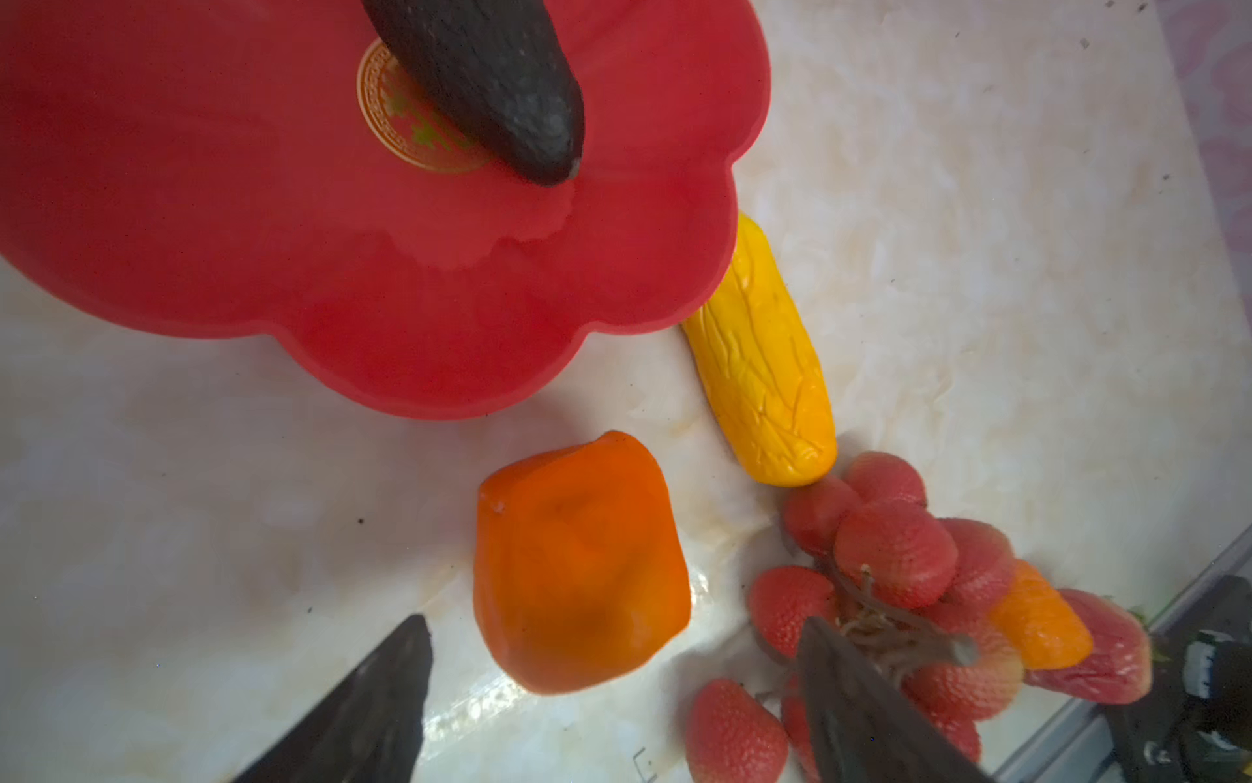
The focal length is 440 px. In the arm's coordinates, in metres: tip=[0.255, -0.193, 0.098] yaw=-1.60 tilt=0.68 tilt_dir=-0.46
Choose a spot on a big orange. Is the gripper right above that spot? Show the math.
Big orange: at (576, 563)
Spot straight below the gripper: (579, 611)
Error right in the picture ≈ 0.000 m
Error up in the picture ≈ 0.011 m
Picture right, in the arm's axes = (cos(yaw), sin(yaw)) = (cos(-1.60), sin(-1.60)) = (-0.029, -1.000)
Picture up, in the arm's axes = (-sin(yaw), cos(yaw)) = (1.000, -0.029)
Move = error right × picture right + error up × picture up = 0.000 × (-0.029, -1.000) + 0.011 × (1.000, -0.029) = (0.011, 0.000) m
Target = tip + move = (0.255, -0.193) + (0.011, 0.000) = (0.266, -0.193) m
Distance to move = √(0.011² + 0.000²) = 0.011 m
Lined up (within 0.02 m)? 0.011 < 0.02, so yes
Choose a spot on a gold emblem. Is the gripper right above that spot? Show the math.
Gold emblem: at (413, 129)
Spot straight below the gripper: (579, 611)
Error right in the picture ≈ -0.054 m
Error up in the picture ≈ 0.162 m
Picture right, in the arm's axes = (cos(yaw), sin(yaw)) = (cos(-1.60), sin(-1.60)) = (-0.029, -1.000)
Picture up, in the arm's axes = (-sin(yaw), cos(yaw)) = (1.000, -0.029)
Move = error right × picture right + error up × picture up = -0.054 × (-0.029, -1.000) + 0.162 × (1.000, -0.029) = (0.164, 0.049) m
Target = tip + move = (0.255, -0.193) + (0.164, 0.049) = (0.419, -0.144) m
Distance to move = √(0.164² + 0.049²) = 0.171 m
Lined up (within 0.02 m)? 0.171 ≥ 0.02, so no
